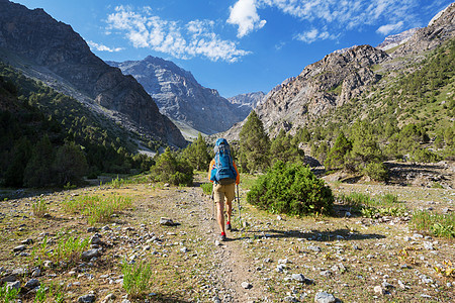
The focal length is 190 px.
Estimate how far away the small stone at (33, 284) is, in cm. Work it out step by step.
Endpoints: (24, 287), (38, 280)
Physical span ≈ 29.3 cm
Apparent span = √((38 - 24)² + (287 - 280)²) = 16 px
Distance = focal length · physical span / apparent span = 190 · 29.3 / 16 = 347.9 cm
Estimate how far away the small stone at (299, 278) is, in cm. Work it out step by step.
Endpoints: (291, 276), (305, 279)
Physical span ≈ 30.7 cm
Apparent span = √((305 - 291)² + (279 - 276)²) = 14 px
Distance = focal length · physical span / apparent span = 190 · 30.7 / 14 = 416.6 cm
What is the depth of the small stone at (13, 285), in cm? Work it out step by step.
Endpoints: (6, 285), (21, 284)
Physical span ≈ 25.9 cm
Apparent span = √((21 - 6)² + (285 - 284)²) = 15 px
Distance = focal length · physical span / apparent span = 190 · 25.9 / 15 = 328.1 cm
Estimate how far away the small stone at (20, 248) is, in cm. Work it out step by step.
Endpoints: (13, 249), (26, 247)
Physical span ≈ 36.9 cm
Apparent span = √((26 - 13)² + (249 - 247)²) = 13 px
Distance = focal length · physical span / apparent span = 190 · 36.9 / 13 = 539.3 cm
